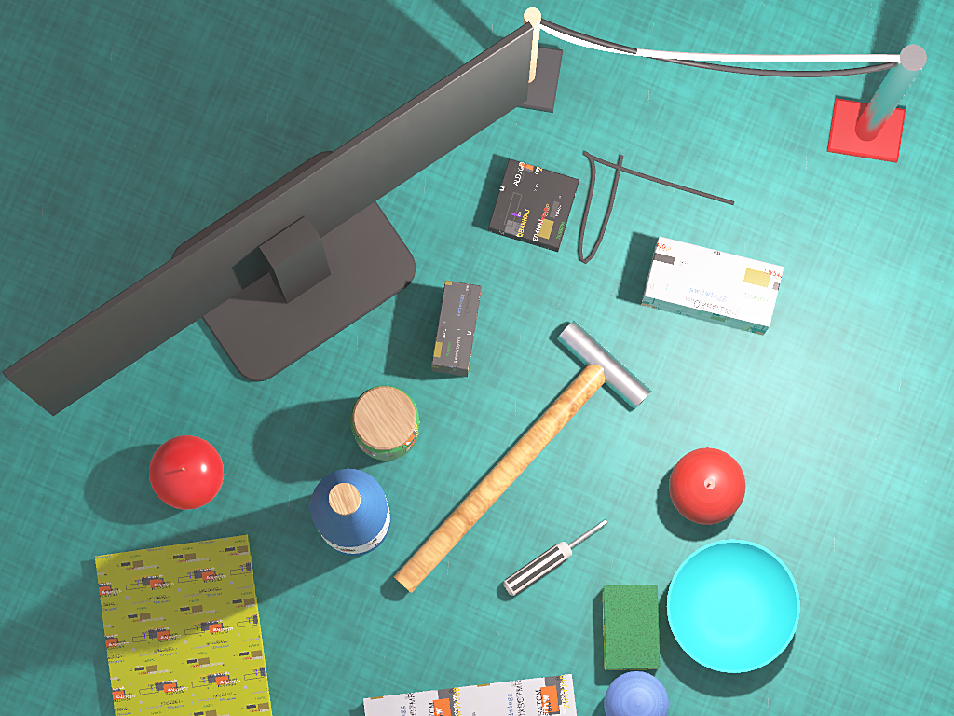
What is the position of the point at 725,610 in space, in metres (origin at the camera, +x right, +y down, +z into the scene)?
(0.258, 0.262, 3.608)

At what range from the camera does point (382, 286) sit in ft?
11.94

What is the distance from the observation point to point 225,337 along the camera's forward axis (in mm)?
3632

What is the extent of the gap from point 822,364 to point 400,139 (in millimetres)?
582

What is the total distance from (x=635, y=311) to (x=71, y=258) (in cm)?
59.7

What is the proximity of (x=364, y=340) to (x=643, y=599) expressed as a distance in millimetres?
399

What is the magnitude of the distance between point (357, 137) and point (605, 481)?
58.8cm

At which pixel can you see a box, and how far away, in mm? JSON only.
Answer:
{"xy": [533, 205], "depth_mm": 3629}

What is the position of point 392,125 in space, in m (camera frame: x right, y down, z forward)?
(-0.078, -0.216, 3.227)

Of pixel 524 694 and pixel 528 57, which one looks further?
pixel 524 694

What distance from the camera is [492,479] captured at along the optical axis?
360.2 cm

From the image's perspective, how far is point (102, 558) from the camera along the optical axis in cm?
360.4

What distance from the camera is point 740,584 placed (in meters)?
3.61

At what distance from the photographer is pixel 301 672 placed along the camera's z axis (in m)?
3.60

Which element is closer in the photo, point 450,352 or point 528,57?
point 528,57

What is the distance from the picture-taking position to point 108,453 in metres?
3.63

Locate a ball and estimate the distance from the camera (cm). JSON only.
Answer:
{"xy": [636, 695], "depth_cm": 353.6}

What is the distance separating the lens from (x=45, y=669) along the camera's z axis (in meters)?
3.60
